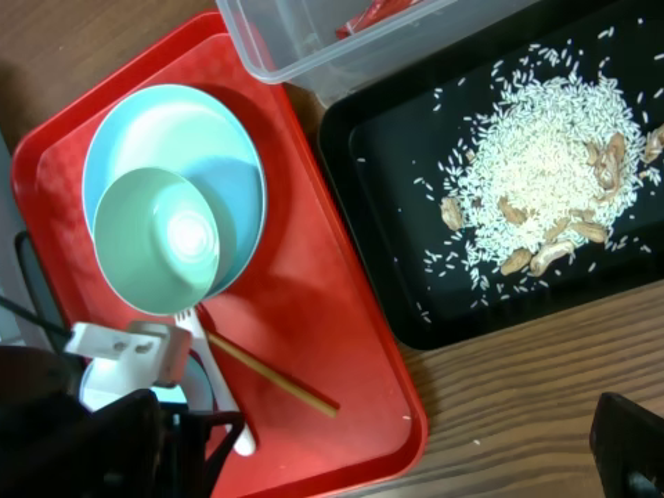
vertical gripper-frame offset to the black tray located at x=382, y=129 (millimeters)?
up by 11 mm

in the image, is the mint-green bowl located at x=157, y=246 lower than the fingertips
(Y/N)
N

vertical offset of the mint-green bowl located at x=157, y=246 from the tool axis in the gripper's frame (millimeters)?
down by 96 mm

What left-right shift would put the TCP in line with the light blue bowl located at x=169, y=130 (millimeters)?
left by 182 mm

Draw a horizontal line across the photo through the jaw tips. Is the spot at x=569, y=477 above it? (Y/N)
N

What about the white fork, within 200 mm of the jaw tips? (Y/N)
N

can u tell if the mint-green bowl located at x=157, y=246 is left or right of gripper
left

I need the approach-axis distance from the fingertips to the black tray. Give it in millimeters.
280 mm

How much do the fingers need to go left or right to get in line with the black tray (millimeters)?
right by 3 mm

